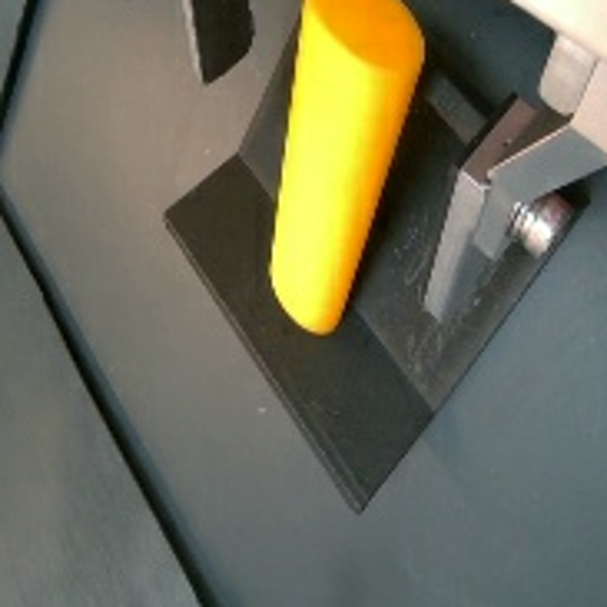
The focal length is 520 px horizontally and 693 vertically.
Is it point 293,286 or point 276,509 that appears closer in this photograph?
point 293,286

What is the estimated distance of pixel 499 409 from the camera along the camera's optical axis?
19.1 cm

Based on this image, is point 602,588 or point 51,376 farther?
point 51,376

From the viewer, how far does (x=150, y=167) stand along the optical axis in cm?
27.0

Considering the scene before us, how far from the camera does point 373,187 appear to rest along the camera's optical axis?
0.481 feet

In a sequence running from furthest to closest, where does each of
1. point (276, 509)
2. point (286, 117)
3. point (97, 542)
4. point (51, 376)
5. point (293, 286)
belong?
point (51, 376) > point (97, 542) > point (276, 509) > point (286, 117) > point (293, 286)

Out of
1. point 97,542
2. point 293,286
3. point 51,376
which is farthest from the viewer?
point 51,376

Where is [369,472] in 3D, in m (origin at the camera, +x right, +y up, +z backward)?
(0.024, -0.045, -0.188)

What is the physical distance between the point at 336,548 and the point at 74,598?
142 mm

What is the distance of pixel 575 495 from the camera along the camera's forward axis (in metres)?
0.181

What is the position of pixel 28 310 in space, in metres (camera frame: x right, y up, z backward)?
(-0.172, -0.003, -0.321)

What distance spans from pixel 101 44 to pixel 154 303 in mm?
113

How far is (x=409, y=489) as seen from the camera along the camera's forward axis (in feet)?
0.700

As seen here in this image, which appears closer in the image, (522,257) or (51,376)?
(522,257)

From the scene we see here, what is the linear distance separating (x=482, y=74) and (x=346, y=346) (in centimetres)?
9.0

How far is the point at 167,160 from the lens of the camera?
0.264 metres

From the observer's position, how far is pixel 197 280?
26.2 centimetres

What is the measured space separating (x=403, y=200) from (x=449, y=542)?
4.01 inches

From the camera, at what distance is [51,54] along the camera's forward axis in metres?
0.304

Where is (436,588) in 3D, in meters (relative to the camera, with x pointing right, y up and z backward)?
(0.053, -0.085, -0.213)

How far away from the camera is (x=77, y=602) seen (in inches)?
10.70

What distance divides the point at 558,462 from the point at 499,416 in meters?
0.022

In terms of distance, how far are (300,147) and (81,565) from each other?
22.2 centimetres
